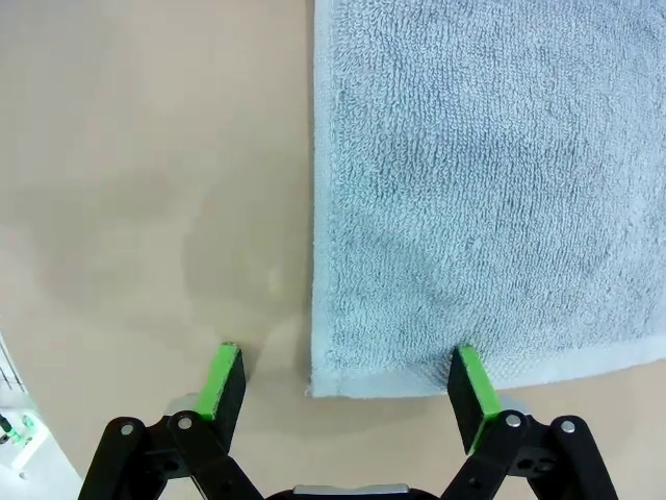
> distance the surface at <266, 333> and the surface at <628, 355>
The vector from the surface at <266, 333> to the surface at <628, 355> has a length of 18.0 cm.
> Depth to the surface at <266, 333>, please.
The distance between the lens and the surface at <266, 333> is 14.0 cm.
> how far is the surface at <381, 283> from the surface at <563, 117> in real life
The direct distance between the surface at <563, 117> and the surface at <381, 283> works out to 9.0 cm.
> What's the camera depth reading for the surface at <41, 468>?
The surface at <41, 468> has a depth from the camera of 29.0 cm.
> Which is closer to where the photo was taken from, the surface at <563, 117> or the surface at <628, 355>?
Looking at the surface at <563, 117> and the surface at <628, 355>, what sits nearer the lens is the surface at <563, 117>.
